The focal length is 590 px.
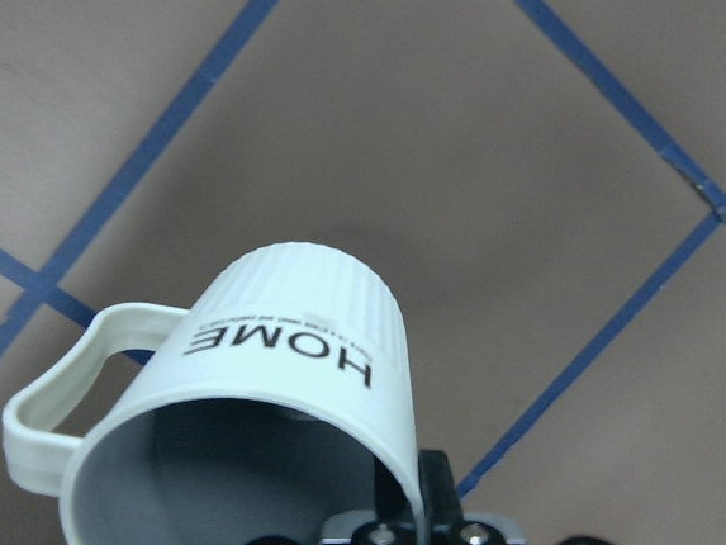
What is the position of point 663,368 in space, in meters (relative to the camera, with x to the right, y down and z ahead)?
(0.167, 0.053, 0.326)

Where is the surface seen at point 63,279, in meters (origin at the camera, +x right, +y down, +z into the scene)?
(-0.136, 0.003, 0.267)

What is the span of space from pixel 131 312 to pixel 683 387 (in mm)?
296

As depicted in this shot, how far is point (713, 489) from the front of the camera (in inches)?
13.85

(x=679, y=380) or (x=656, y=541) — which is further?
(x=656, y=541)

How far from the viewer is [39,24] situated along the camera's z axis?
0.242m

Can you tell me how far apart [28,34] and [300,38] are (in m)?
0.112

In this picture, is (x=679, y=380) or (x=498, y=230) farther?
(x=679, y=380)

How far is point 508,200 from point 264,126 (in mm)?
123

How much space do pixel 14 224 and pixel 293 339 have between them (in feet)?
0.630

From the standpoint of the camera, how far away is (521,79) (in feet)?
0.904

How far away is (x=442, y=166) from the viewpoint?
0.920 feet

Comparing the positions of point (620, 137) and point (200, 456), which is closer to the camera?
point (200, 456)

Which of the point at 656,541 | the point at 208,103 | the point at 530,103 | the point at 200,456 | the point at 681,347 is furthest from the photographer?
the point at 656,541

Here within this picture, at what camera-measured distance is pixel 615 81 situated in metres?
0.282

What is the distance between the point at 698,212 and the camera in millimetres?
306

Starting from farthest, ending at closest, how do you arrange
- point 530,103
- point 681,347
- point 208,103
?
point 681,347
point 530,103
point 208,103

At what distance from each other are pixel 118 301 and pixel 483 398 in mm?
191

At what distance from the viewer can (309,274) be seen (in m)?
0.166

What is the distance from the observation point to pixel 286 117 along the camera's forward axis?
0.869 ft

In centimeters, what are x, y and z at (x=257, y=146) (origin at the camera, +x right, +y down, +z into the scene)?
(-4.8, -5.7, 26.6)

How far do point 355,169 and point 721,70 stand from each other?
188mm

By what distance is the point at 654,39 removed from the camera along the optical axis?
0.280 m
